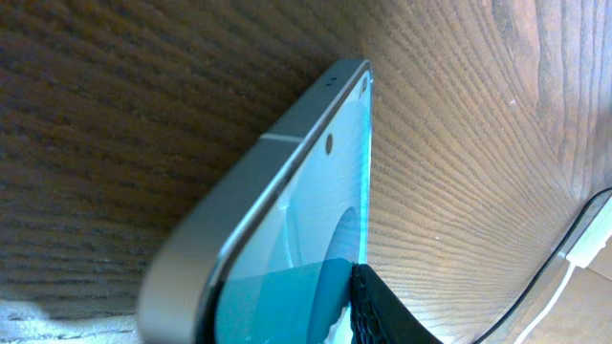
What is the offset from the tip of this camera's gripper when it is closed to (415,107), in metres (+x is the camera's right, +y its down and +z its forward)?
(0.036, -0.055, 0.007)

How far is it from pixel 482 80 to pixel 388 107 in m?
0.051

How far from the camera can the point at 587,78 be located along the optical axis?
0.186m

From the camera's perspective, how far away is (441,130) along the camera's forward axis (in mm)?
118

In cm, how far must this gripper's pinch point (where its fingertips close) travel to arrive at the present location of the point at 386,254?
5.6

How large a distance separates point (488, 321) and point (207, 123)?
426 mm

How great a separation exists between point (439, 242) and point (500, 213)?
0.072 m

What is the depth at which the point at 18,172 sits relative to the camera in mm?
50

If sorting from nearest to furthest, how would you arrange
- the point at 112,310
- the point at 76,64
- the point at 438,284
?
the point at 76,64 < the point at 112,310 < the point at 438,284

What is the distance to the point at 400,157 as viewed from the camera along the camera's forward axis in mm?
110

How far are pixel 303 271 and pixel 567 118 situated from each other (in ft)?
0.709

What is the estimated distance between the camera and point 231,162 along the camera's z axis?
7.2cm

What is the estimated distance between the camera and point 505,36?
4.50 inches

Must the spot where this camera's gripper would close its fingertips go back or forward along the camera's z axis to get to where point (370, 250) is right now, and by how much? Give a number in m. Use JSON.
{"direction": "forward", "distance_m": 0.033}

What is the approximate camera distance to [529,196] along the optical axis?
22.8cm

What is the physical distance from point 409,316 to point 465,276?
19.4 cm

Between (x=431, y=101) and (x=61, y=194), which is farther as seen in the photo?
(x=431, y=101)

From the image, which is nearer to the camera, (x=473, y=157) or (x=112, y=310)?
(x=112, y=310)

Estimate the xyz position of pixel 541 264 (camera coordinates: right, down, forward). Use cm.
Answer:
(30.8, 12.1, 40.7)

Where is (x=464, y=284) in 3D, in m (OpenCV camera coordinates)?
(0.118, 0.085, 0.234)

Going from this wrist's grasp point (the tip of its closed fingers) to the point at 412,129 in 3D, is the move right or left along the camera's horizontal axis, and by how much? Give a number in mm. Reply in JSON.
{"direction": "right", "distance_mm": 37}

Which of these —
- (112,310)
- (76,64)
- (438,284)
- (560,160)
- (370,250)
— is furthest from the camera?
(560,160)

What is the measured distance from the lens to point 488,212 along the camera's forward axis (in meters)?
0.191

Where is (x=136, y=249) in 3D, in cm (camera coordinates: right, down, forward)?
(-3.8, 1.7, 6.8)

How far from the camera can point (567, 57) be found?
0.510 feet

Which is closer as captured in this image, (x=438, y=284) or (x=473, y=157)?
(x=473, y=157)

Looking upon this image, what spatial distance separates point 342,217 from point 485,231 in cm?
16.3
